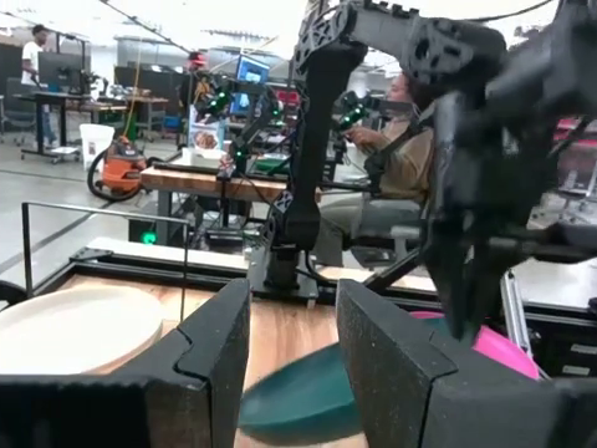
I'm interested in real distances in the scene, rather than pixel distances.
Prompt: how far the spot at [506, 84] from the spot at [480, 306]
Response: The distance is about 6.5 in.

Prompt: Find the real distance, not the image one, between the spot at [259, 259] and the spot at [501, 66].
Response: ~21.7 in

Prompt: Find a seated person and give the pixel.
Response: [409, 149]

